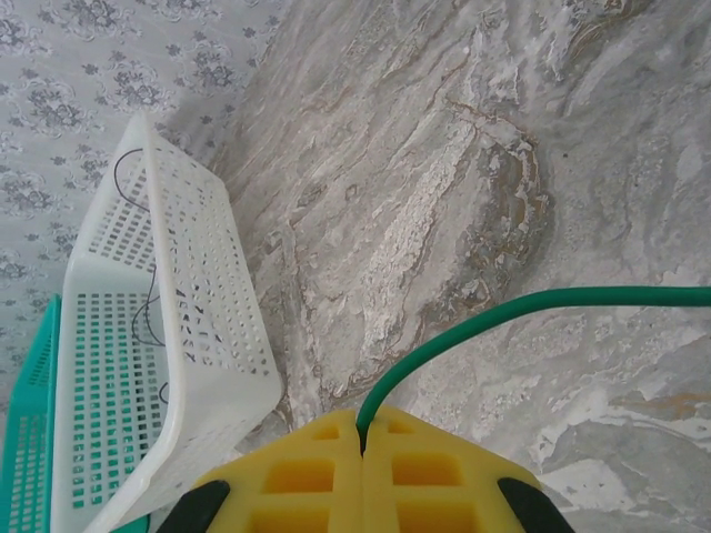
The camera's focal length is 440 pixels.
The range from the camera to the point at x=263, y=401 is 31.9 cm.
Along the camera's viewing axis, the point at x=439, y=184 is 27.0 cm out.
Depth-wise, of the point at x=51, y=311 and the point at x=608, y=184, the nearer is the point at x=608, y=184.
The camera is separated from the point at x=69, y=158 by 50.2 cm.
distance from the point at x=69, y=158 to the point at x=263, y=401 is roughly 39.5 cm
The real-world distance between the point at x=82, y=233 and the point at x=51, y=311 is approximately 14.5 cm.
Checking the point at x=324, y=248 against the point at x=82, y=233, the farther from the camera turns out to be the point at x=82, y=233.
